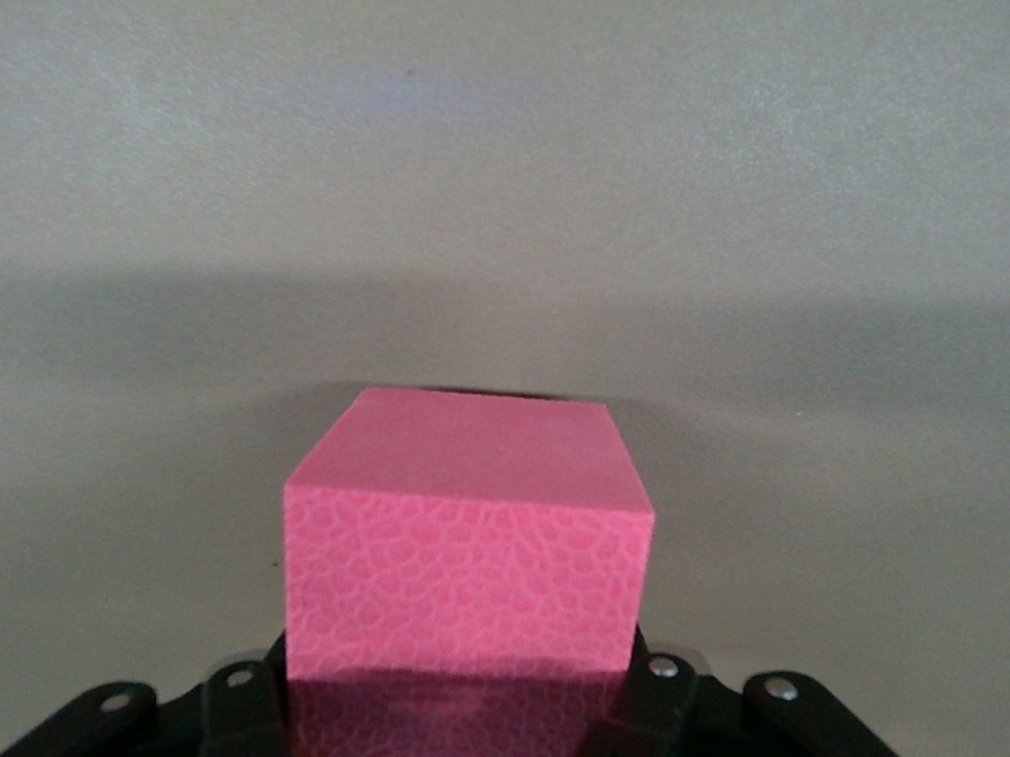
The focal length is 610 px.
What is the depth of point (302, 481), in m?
0.095
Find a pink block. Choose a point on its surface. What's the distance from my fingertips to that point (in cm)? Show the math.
Where the fingertips would meet: pixel (468, 603), depth ≈ 16.4 cm
Pink block: pixel (467, 532), depth ≈ 9.5 cm
Forward = object depth − fingertip depth = 9.5 − 16.4 = -6.9 cm
Right of the fingertips ≈ 0.4 cm
Down from the fingertips ≈ -3.6 cm
Straight-line distance = √(forward² + right² + down²) = √((-6.9)² + 0.4² + (-3.6)²) = 7.8 cm
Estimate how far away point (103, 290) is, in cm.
17.1
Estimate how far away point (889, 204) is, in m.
0.159
